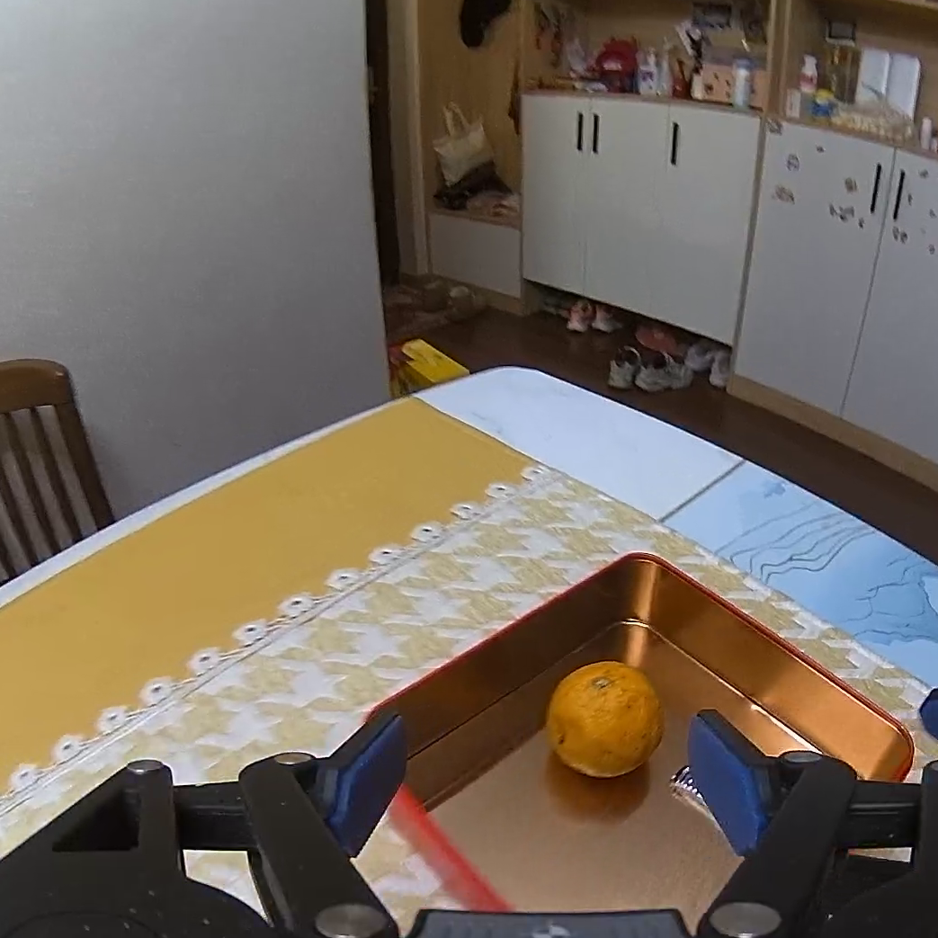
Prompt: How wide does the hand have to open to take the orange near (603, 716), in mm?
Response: Roughly 53mm

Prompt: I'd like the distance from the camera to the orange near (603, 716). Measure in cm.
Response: Roughly 28.6cm

